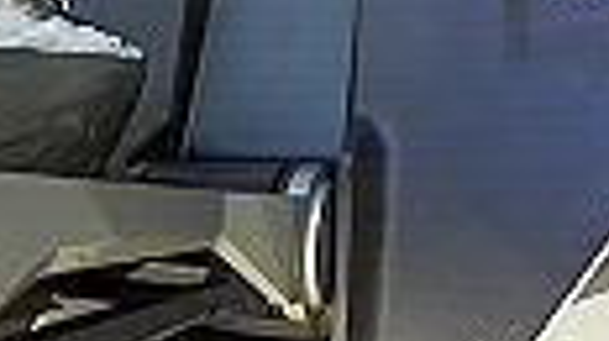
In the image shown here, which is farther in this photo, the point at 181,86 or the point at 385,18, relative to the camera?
the point at 181,86

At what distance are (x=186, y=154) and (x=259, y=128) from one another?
85 millimetres

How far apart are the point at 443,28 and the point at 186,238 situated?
287mm

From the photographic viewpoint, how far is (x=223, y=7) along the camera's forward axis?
0.52 metres

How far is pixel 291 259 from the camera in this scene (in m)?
0.32

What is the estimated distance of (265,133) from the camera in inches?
18.23

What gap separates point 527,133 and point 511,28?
89 mm

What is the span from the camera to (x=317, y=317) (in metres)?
0.36

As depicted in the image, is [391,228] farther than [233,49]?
No

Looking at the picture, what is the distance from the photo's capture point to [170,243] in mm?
213

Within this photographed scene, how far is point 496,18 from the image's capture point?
38.5 centimetres

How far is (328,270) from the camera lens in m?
0.35

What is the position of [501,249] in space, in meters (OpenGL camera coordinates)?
(0.145, -0.058, -0.345)

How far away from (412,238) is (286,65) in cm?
21.9

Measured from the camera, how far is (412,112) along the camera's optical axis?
386 millimetres

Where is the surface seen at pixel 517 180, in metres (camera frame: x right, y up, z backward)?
(0.159, -0.008, -0.351)

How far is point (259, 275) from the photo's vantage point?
286 mm

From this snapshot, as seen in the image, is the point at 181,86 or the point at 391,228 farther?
the point at 181,86

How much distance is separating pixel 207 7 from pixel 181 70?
0.279 feet

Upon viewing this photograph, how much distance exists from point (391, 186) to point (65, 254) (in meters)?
0.26

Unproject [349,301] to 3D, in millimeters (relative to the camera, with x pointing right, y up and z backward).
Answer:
(34, -101, -358)
